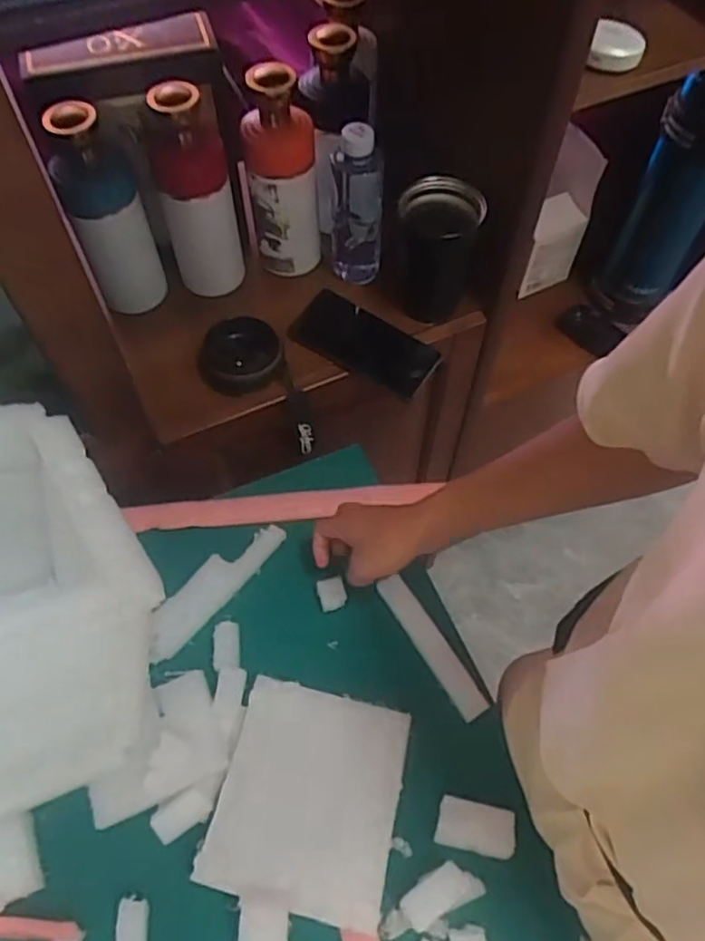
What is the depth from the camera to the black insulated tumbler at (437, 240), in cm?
73.5
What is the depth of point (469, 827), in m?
0.56
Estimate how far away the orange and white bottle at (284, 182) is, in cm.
72.8
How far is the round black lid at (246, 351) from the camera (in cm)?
71.7
